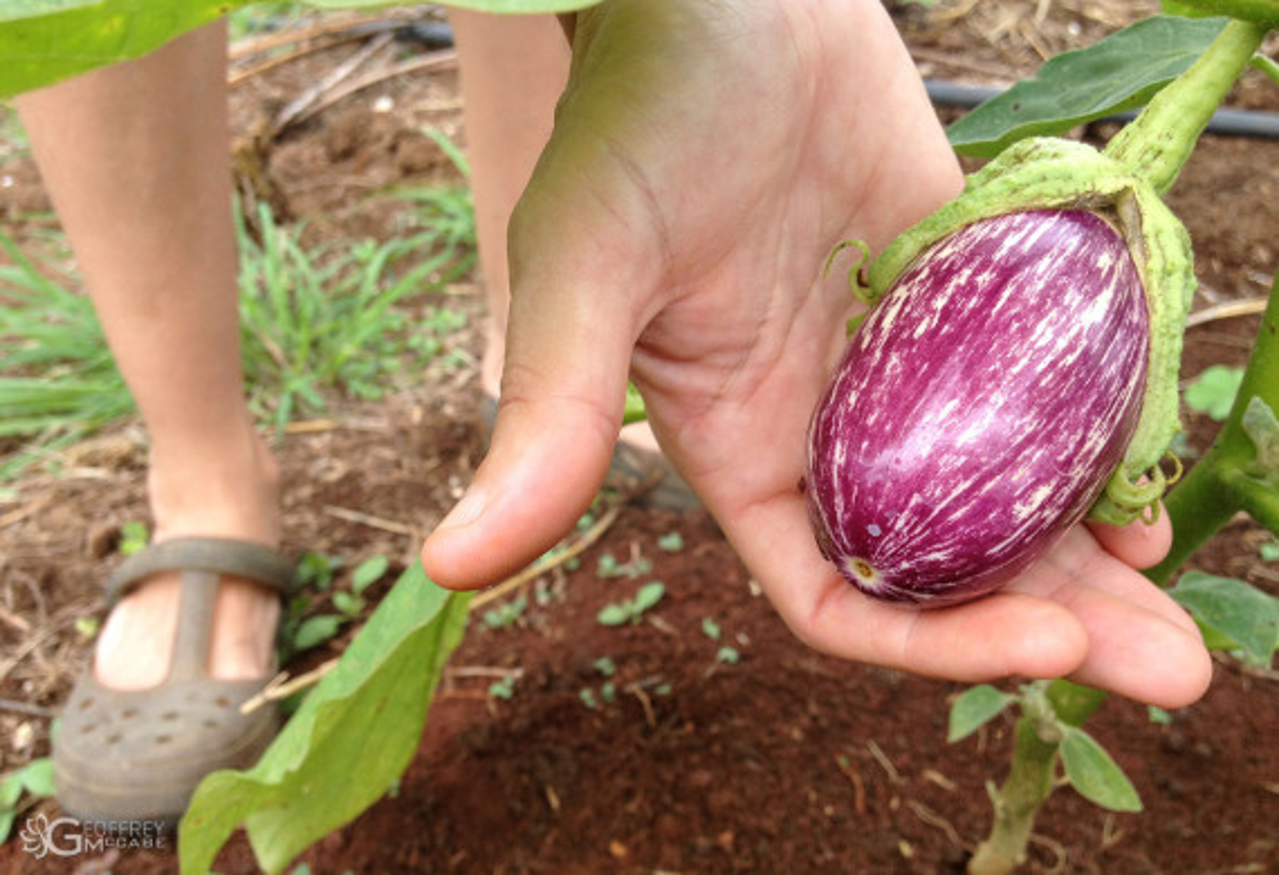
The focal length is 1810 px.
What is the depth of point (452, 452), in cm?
75.7
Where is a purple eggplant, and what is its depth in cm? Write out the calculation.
Location: (981, 409)
Edge pixels: (860, 588), (1102, 220)
Apparent size = √((1102 - 860)² + (588 - 220)²) = 440 px
True size ≈ 10.4 cm
Depth = focal length · true size / apparent size = 1810 · 10.4 / 440 = 42.8 cm
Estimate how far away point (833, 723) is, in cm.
60.6
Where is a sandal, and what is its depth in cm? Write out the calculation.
Location: (171, 712)
Edge pixels: (108, 820), (243, 541)
Apparent size = √((243 - 108)² + (820 - 541)²) = 310 px
True size ≈ 10.4 cm
Depth = focal length · true size / apparent size = 1810 · 10.4 / 310 = 60.7 cm
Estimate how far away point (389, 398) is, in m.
0.80
